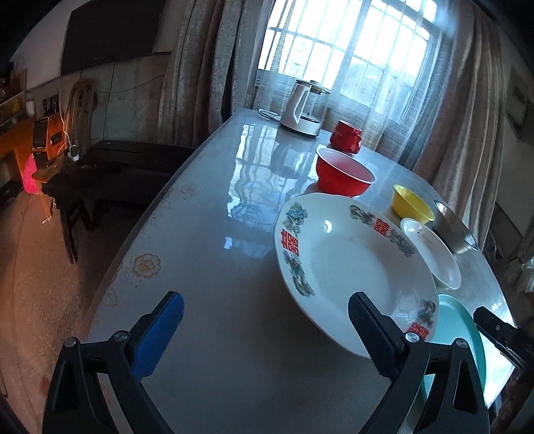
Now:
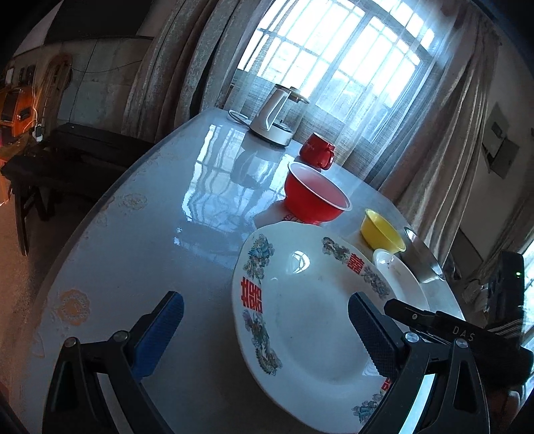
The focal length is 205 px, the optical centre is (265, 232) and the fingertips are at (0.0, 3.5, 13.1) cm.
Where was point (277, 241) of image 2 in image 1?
[309, 207]
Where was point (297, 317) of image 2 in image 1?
[330, 267]
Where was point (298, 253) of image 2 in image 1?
[328, 217]
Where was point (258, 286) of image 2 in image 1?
[295, 238]
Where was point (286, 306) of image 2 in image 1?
[320, 258]
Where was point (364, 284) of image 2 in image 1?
[390, 245]
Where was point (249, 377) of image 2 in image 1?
[289, 302]
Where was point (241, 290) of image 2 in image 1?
[281, 237]
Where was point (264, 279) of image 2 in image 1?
[300, 233]
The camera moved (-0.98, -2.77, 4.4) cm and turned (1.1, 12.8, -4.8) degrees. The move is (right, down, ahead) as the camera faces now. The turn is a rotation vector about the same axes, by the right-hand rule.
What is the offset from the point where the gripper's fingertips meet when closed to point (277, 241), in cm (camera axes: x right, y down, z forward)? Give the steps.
In image 1: (309, 207)
Lens distortion: small
With the camera's turn undone = (309, 207) rotated by (-1.1, -12.8, 4.8) degrees = (264, 213)
Parallax in y = 213 − 241 = -28 px
Pixels from centre = 213 − 232 = -19 px
Depth = (focal length × move down − pixels from centre × move ahead) ÷ parallax = (205 × (-2.77) − (-19) × 4.4) ÷ (-28) = (-567.85 − (-83.6)) ÷ (-28) = -484.25 ÷ (-28) = 17.3 cm
Right of the camera = (x − centre x) × depth ÷ focal length = (277 − 265) × 17.3 ÷ 205 = 1.0 cm
Down from the camera = (y − centre y) × depth ÷ focal length = (241 − 232) × 17.3 ÷ 205 = 0.8 cm
Offset = (right, down, depth) − fingertips = (1.0, 0.8, 17.3) − (0.0, 3.5, 13.1) = (1.0, -2.7, 4.2) cm
Is that point where the fingertips would close? no
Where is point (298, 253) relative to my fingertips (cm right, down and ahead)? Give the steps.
In image 1: (328, 217)
Lens distortion: small
With the camera's turn undone = (328, 217) rotated by (-1.1, -12.8, 4.8) degrees = (281, 225)
Parallax in y = 225 − 253 = -28 px
Pixels from centre = 225 − 232 = -7 px
Depth = (focal length × move down − pixels from centre × move ahead) ÷ parallax = (205 × (-2.77) − (-7) × 4.4) ÷ (-28) = (-567.85 − (-30.8)) ÷ (-28) = -537.05 ÷ (-28) = 19.2 cm
Right of the camera = (x − centre x) × depth ÷ focal length = (298 − 265) × 19.2 ÷ 205 = 3.1 cm
Down from the camera = (y − centre y) × depth ÷ focal length = (253 − 232) × 19.2 ÷ 205 = 2.0 cm
Offset = (right, down, depth) − fingertips = (3.1, 2.0, 19.2) − (0.0, 3.5, 13.1) = (3.1, -1.5, 6.1) cm
Is that point where the fingertips would close? no
